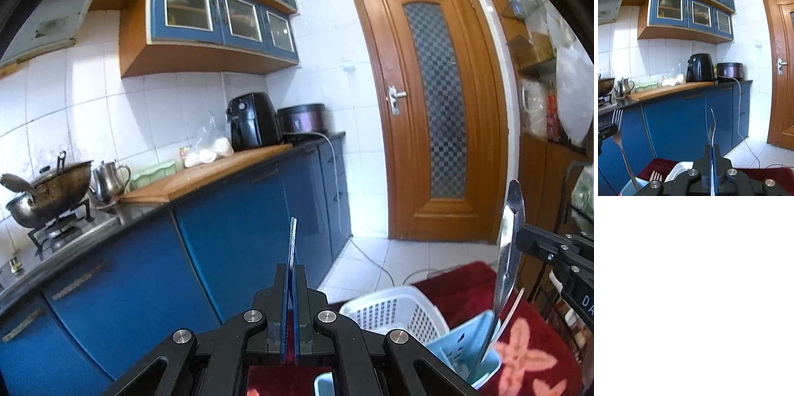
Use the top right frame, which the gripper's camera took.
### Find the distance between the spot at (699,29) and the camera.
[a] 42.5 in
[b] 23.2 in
[a] 42.5 in

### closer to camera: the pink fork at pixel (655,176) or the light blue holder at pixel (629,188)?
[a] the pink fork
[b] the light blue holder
[b] the light blue holder

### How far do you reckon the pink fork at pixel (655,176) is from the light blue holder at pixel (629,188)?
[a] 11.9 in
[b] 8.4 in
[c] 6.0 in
[b] 8.4 in

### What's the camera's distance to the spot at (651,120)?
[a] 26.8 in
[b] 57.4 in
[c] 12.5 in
[a] 26.8 in

